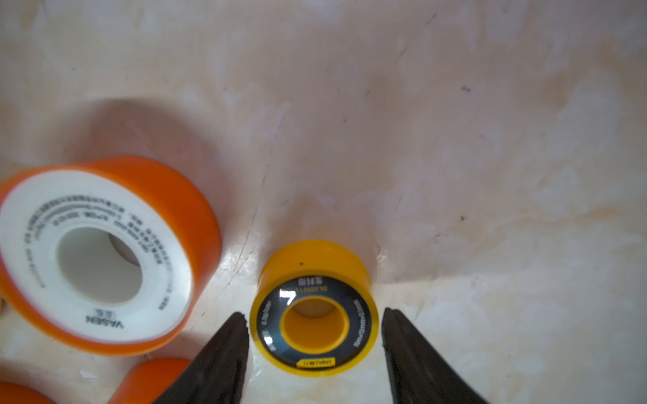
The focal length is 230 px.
<question>Before I do anything, I need to know how wide the yellow sealing-tape roll at (313, 317) is. Measure in centimeters.</question>
<answer>5.0 centimetres</answer>
<question>How far are the orange-and-white roll at (124, 278) and the yellow sealing-tape roll at (313, 317) from each other in centimeters?</question>
<answer>8.5 centimetres</answer>
<question>depth from camera for the orange-and-white roll at (124, 278)
Measure in centimeters.</question>
<answer>9.7 centimetres</answer>
